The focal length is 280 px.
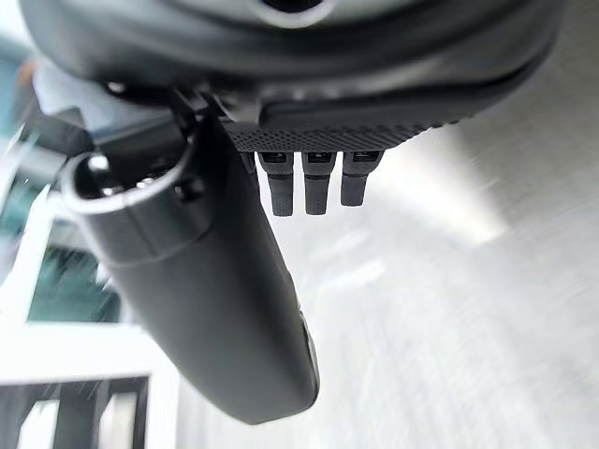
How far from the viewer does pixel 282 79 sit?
48 millimetres

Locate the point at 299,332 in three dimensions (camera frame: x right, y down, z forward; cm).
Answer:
(-0.1, 2.7, 7.3)

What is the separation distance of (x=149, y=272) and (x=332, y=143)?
5.6 centimetres

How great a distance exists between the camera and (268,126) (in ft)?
0.21

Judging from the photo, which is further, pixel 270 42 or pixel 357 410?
pixel 357 410

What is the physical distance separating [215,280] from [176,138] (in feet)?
0.08

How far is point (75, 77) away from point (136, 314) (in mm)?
43

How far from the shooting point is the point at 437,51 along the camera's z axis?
0.146 ft

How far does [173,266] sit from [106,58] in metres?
0.03

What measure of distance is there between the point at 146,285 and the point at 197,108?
0.111 ft

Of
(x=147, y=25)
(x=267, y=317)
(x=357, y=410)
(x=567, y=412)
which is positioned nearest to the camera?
(x=147, y=25)

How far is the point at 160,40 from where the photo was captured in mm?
41

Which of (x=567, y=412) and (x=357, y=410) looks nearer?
(x=567, y=412)

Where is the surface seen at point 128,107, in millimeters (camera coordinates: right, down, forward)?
(-29, -20, 46)

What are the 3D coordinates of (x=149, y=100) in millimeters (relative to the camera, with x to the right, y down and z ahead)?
(-26, -21, 47)

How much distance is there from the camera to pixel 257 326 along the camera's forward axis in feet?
0.20

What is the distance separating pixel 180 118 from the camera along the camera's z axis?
1.90 inches

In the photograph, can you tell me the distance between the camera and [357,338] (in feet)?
2.43

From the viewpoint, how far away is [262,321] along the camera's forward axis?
6.0 cm

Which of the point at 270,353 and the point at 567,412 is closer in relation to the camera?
the point at 270,353

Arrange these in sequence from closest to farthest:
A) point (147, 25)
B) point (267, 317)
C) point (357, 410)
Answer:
point (147, 25) → point (267, 317) → point (357, 410)

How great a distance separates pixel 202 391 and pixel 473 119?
77.0 centimetres

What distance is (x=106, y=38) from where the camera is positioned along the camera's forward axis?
40mm
